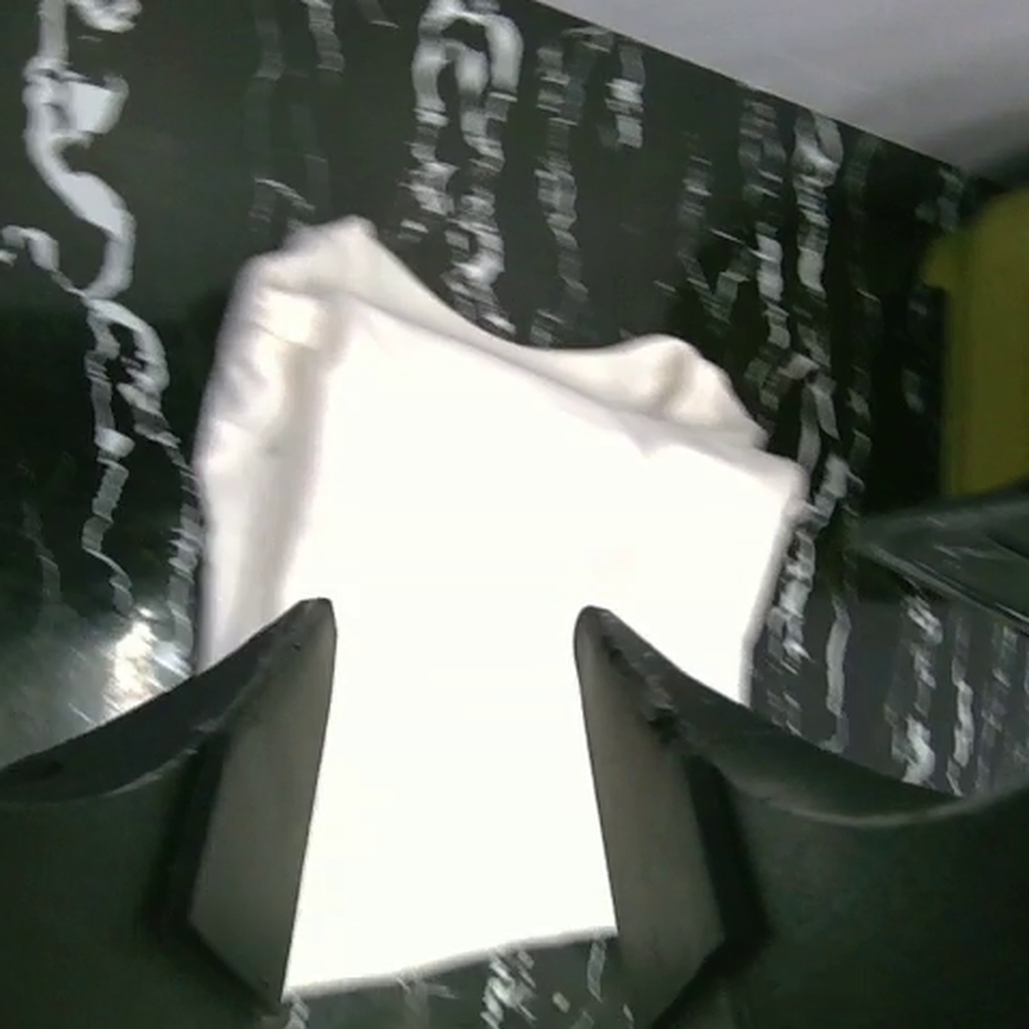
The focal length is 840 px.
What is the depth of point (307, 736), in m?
0.118
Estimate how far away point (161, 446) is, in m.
0.257
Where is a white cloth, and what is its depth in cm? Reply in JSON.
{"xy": [427, 472], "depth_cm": 26.9}
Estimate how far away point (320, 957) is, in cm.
27.5
